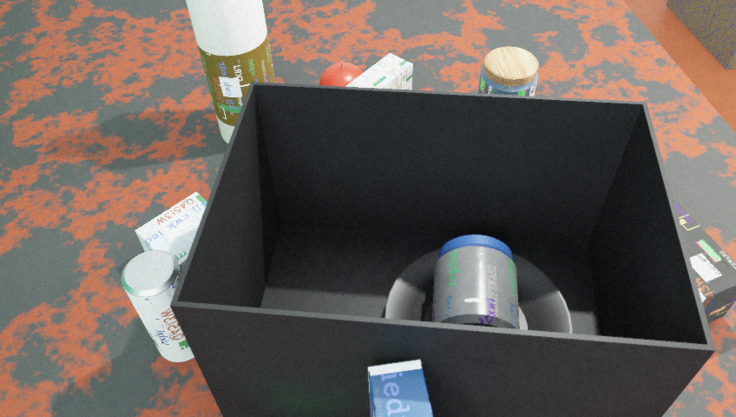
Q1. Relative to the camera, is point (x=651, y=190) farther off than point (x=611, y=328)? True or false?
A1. false

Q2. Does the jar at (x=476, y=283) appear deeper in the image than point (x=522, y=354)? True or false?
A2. true

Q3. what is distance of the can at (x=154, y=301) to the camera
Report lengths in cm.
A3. 57.8 centimeters

